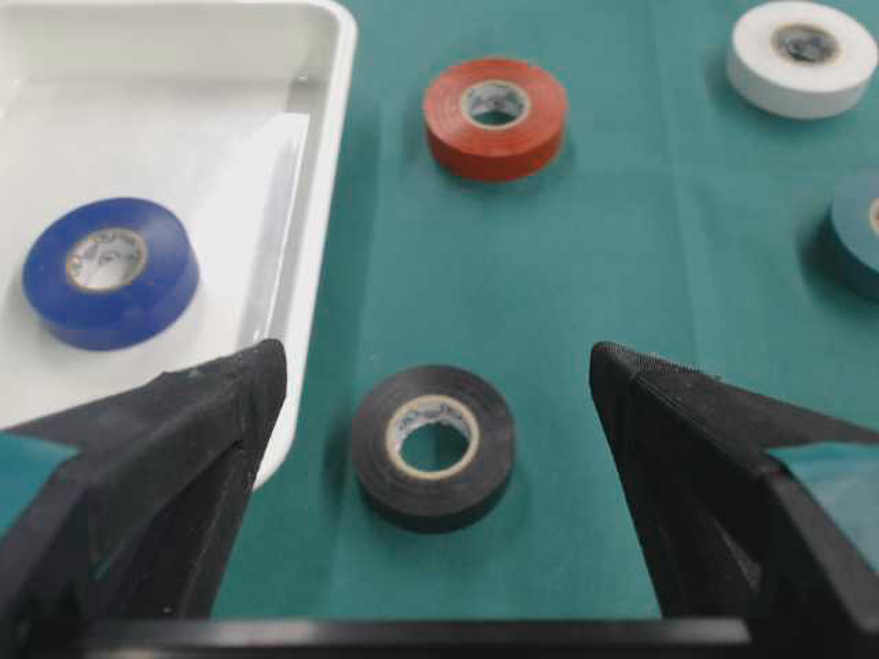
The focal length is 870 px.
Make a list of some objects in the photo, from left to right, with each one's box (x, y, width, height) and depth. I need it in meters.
- white plastic tray: [0, 0, 356, 485]; 0.481 m
- blue tape roll: [23, 198, 175, 152]; 0.418 m
- black tape roll: [352, 365, 163, 168]; 0.333 m
- red tape roll: [423, 59, 144, 122]; 0.473 m
- white tape roll: [727, 1, 152, 118]; 0.466 m

